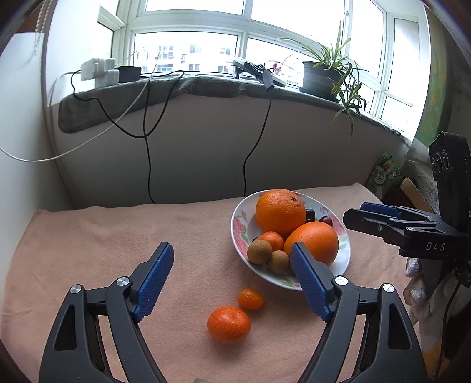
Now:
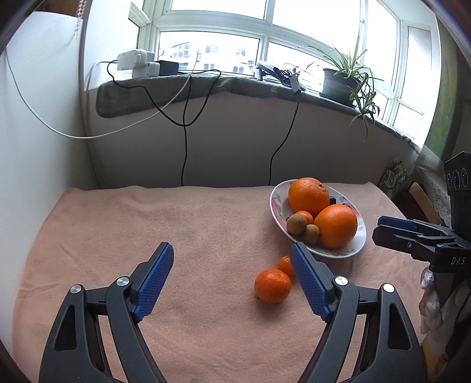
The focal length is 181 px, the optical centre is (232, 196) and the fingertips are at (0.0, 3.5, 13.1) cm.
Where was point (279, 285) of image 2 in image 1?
[232, 329]
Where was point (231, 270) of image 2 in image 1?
[185, 304]
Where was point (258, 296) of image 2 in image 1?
[211, 336]
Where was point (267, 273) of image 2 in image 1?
[219, 314]
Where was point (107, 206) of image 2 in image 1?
[68, 230]
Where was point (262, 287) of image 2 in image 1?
[213, 329]
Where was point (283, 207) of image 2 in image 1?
[249, 226]
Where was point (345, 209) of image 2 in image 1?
[322, 229]
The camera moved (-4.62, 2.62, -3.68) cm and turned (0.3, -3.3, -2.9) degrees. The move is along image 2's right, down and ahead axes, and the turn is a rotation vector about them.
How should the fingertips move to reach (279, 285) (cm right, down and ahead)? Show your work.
In image 1: (232, 329)
Lens distortion: too large to triangulate
Depth by eye: about 16.2 cm
Right of the camera: about 4.8 cm
Down from the camera: about 9.0 cm
From the fingertips = (right, down, depth) - fingertips = (4.8, 9.0, 16.2) - (0.0, 3.5, 13.1) = (4.8, 5.5, 3.1) cm
Between the fingers? no
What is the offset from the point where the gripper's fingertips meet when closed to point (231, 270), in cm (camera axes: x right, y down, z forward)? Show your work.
In image 1: (185, 304)
Lens distortion: too large to triangulate
Depth by eye: about 20.5 cm
Right of the camera: about -0.1 cm
Down from the camera: about 8.9 cm
From the fingertips = (right, down, depth) - fingertips = (-0.1, 8.9, 20.5) - (0.0, 3.5, 13.1) = (-0.1, 5.4, 7.4) cm
Between the fingers? no
